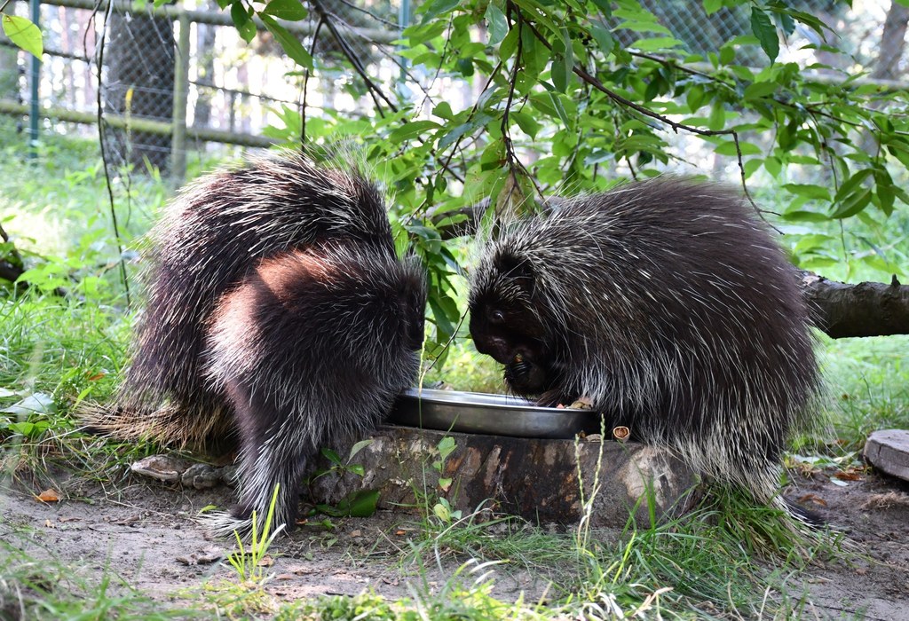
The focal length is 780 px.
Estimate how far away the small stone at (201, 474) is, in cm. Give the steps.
Edges: (180, 476), (222, 476)
True size: about 14.8 cm
Size in pixels = 222 - 180 = 42 px
Depth = focal length * true size / size in pixels = 780 * 14.8 / 42 = 274.9 cm
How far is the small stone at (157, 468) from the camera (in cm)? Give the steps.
Edges: (130, 468), (192, 462)
True size: about 22.2 cm
Size in pixels = sqrt((192 - 130)^2 + (468 - 462)^2) = 62 px
Depth = focal length * true size / size in pixels = 780 * 22.2 / 62 = 279.3 cm
